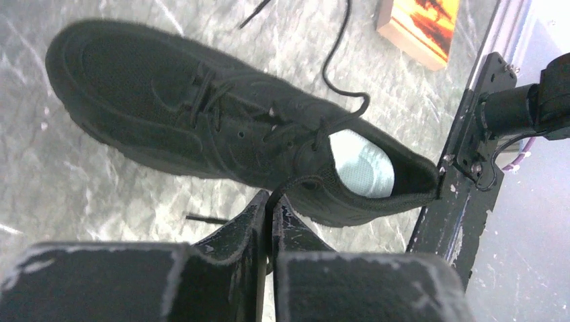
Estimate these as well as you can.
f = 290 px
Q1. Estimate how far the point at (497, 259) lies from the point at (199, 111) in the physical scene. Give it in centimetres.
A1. 46.3

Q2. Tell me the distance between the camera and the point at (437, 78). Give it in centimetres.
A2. 38.5

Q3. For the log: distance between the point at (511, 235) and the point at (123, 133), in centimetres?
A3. 52.7

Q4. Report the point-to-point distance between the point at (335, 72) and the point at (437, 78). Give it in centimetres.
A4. 16.7

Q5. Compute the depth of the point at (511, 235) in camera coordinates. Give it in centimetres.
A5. 43.4

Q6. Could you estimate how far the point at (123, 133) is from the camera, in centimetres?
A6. 17.4

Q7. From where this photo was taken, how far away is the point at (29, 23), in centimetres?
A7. 20.1

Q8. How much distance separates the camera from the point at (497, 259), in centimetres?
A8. 41.4

